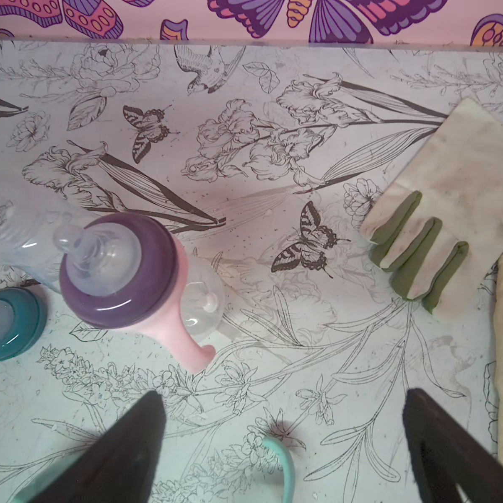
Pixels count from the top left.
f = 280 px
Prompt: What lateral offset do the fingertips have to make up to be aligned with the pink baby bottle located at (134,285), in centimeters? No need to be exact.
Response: Probably 8 centimeters left.

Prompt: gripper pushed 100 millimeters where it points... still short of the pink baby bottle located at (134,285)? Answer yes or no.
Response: no

